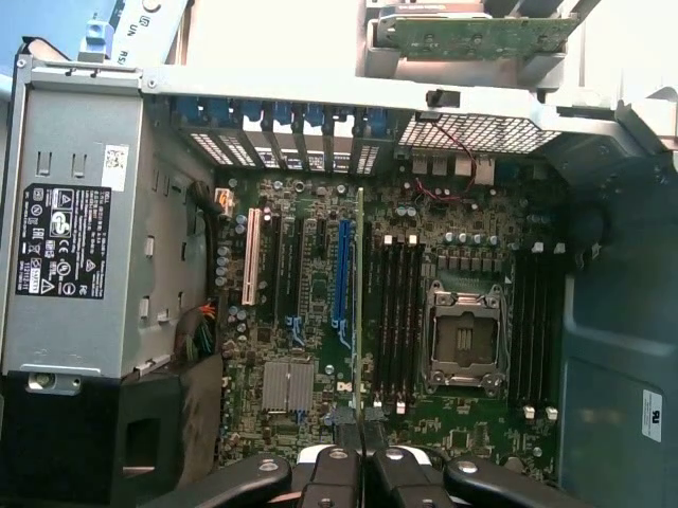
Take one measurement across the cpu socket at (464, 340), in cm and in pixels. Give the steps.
Real size: about 8.4 cm
Edge pixels: (463, 385), (467, 293)
Apparent size = sqrt((467 - 463)^2 + (385 - 293)^2) = 92 px
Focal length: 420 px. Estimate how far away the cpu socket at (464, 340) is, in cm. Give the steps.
Distance = focal length * real size / apparent size = 420 * 8.4 / 92 = 38.3 cm
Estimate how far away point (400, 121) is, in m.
0.295
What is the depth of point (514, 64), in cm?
40.6
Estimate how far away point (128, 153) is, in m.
0.240
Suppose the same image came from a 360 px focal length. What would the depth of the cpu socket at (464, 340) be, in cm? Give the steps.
Distance = focal length * real size / apparent size = 360 * 8.4 / 92 = 32.9 cm
